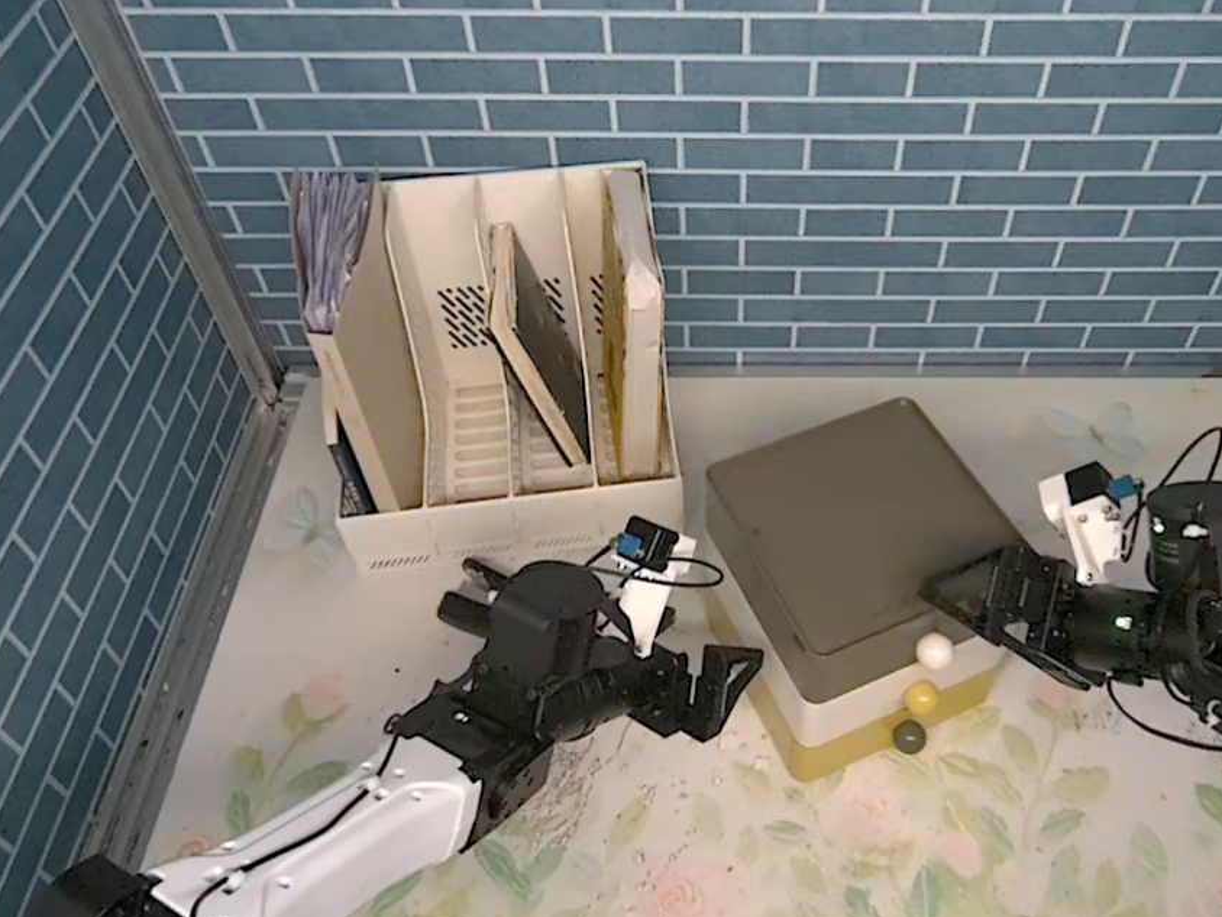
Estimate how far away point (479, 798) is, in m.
0.605
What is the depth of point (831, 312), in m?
1.205
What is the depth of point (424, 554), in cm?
105.2
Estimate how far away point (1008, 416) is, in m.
1.205
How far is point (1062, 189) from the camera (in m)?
1.082
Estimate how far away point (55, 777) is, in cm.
88.7
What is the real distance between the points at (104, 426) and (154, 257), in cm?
19.3
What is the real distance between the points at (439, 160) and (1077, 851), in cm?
86.6
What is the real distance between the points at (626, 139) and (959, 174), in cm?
33.4
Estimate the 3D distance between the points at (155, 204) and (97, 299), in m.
0.147
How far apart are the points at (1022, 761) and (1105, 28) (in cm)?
65.5
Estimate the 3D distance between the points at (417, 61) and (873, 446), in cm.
54.6
